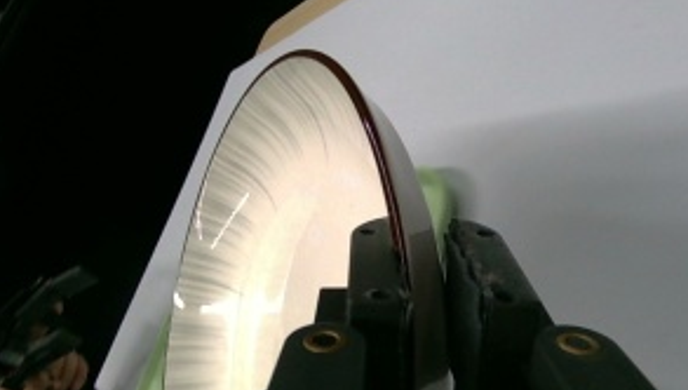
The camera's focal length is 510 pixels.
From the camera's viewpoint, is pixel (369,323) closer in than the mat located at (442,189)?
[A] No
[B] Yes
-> [B]
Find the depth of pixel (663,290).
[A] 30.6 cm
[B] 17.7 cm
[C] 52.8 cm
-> [B]
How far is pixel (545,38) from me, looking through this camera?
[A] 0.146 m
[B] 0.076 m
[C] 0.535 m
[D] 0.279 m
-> [D]
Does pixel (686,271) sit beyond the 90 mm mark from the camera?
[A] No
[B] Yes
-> [B]
